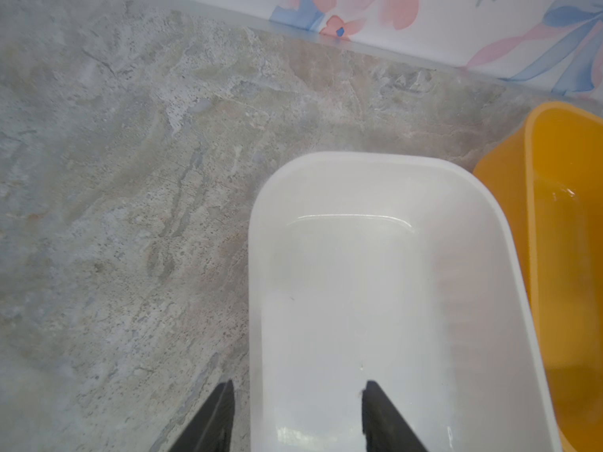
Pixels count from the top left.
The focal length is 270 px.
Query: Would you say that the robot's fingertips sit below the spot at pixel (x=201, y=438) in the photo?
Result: no
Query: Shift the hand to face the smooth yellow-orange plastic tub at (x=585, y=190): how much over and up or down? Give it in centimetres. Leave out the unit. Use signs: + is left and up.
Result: [-28.8, 1.4]
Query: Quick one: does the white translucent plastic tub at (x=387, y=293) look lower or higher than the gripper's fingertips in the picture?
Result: higher
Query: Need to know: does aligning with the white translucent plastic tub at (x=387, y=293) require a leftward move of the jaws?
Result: no
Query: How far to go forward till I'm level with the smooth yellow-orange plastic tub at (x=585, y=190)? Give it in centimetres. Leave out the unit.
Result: 19.3
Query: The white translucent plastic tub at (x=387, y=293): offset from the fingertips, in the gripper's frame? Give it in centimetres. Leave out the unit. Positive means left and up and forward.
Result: [-7.2, -3.9, 10.8]
